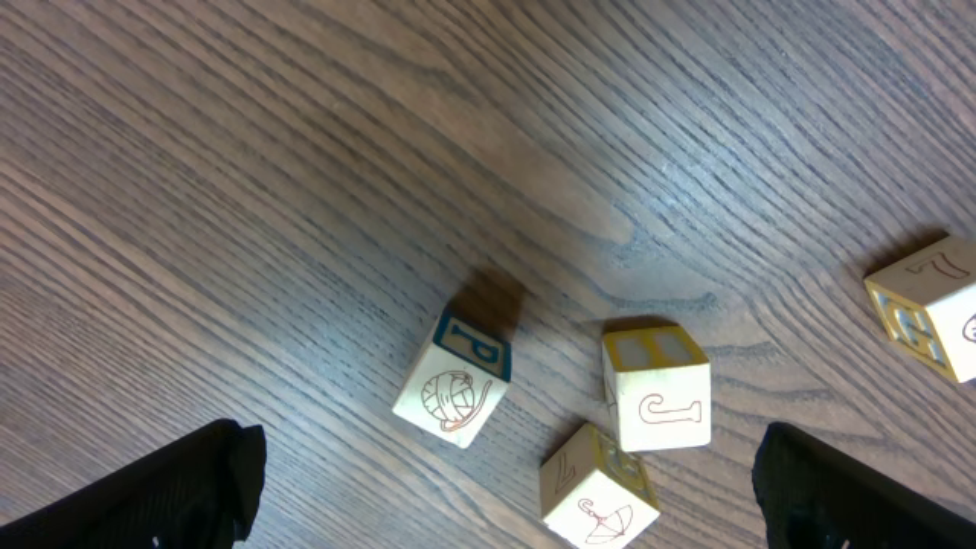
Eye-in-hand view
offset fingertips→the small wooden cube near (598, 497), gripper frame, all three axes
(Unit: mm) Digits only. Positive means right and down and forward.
(39, 74, 50)
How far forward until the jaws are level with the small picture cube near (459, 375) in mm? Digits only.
60
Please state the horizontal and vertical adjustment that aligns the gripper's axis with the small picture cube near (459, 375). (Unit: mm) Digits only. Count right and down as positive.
(-9, 28)
